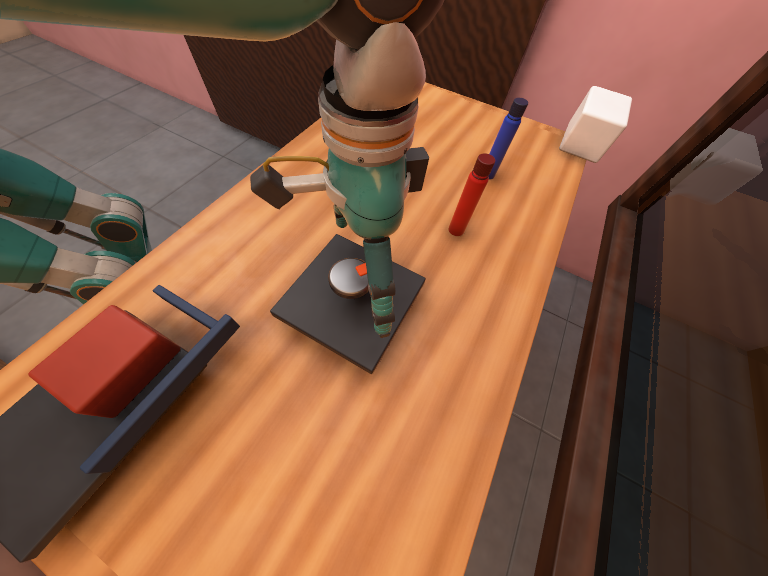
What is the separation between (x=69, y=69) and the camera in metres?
1.901

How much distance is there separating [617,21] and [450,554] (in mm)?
1135

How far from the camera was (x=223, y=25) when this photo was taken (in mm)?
110

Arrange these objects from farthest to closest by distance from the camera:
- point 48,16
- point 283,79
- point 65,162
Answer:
point 65,162
point 283,79
point 48,16

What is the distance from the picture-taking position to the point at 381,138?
0.527 feet

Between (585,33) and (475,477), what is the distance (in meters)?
1.068

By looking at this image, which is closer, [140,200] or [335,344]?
[335,344]

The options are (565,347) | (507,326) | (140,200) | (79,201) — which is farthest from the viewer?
(140,200)

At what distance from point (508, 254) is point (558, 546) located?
34.6 cm

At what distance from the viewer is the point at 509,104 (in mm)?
950

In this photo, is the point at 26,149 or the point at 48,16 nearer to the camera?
the point at 48,16

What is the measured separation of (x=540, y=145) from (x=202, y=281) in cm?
67.5

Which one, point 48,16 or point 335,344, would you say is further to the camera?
point 335,344

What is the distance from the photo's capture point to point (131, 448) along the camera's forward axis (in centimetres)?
26.6

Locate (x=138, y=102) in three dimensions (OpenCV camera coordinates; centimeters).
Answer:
(-152.9, -115.6, 177.1)

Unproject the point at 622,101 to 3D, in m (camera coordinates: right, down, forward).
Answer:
(0.459, -0.359, 0.547)

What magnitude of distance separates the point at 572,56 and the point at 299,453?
1.134 m

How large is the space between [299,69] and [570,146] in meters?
1.134

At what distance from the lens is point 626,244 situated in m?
0.471

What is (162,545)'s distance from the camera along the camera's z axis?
25.2cm

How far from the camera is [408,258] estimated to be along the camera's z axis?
42.6cm

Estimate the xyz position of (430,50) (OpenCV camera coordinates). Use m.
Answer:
(0.148, -0.754, 0.903)

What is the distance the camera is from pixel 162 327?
349mm
